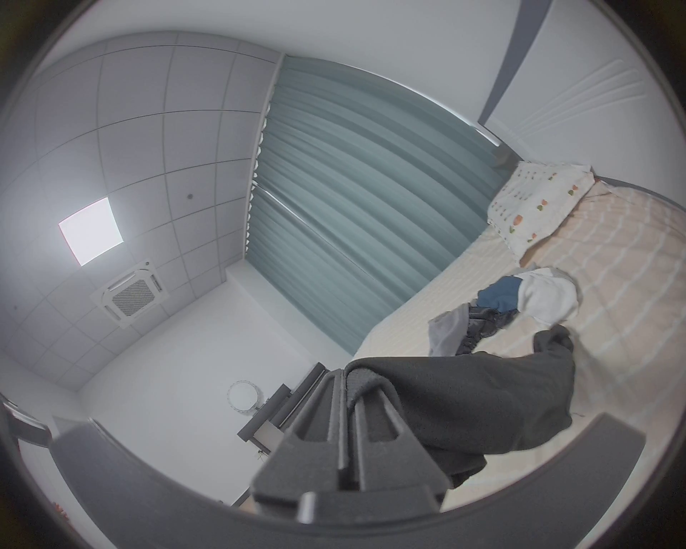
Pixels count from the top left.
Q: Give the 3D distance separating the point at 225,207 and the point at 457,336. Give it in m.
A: 2.88
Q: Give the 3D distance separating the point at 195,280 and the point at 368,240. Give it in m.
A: 2.86
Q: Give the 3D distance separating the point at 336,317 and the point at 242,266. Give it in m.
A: 2.05
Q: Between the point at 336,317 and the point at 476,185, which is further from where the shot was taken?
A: point at 336,317
